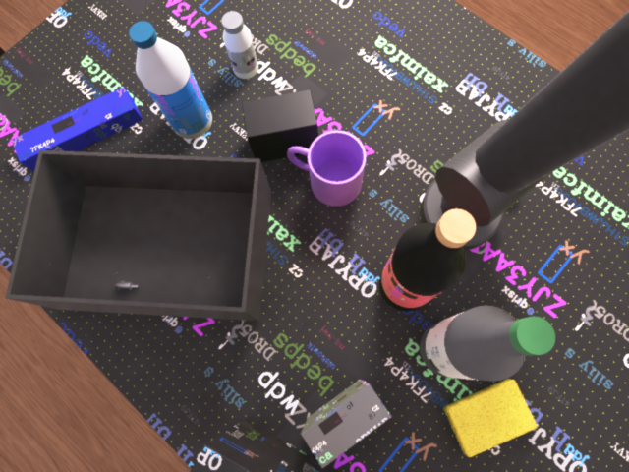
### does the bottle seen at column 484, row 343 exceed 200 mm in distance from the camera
yes

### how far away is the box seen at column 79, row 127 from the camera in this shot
736 mm

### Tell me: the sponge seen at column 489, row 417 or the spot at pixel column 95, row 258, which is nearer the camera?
the sponge seen at column 489, row 417

